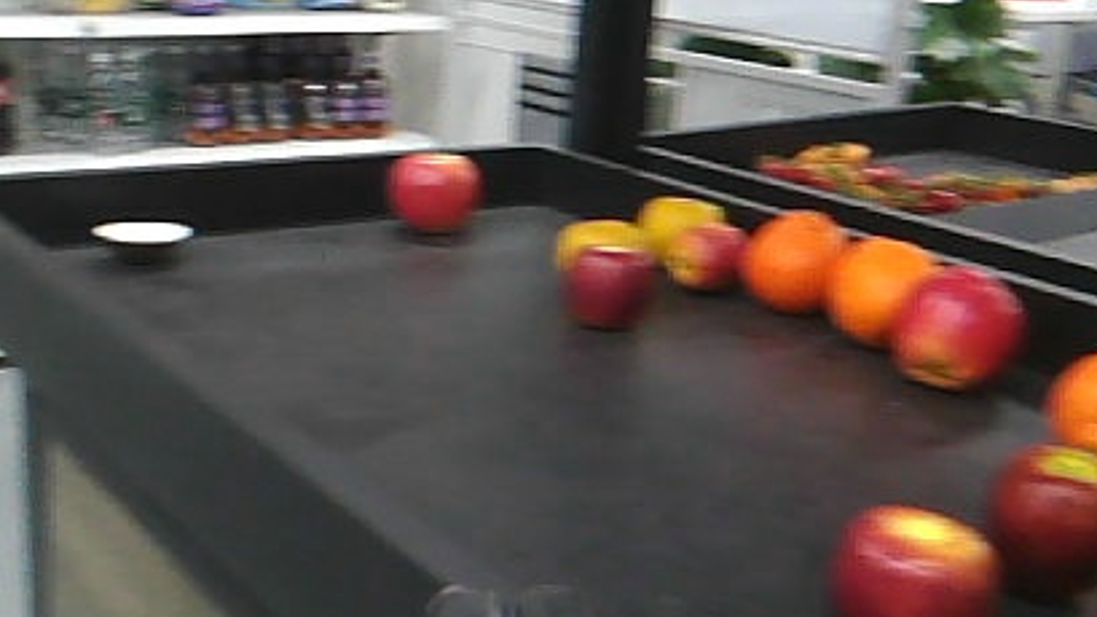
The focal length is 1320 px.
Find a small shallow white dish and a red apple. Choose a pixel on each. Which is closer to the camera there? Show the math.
Small shallow white dish: at (135, 240), depth ≈ 106.1 cm
Red apple: at (910, 572), depth ≈ 61.9 cm
Depths: 61.9 < 106.1
Closer to the camera: red apple
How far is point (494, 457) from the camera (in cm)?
84.0
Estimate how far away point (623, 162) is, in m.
1.451
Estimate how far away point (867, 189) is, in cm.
138.7
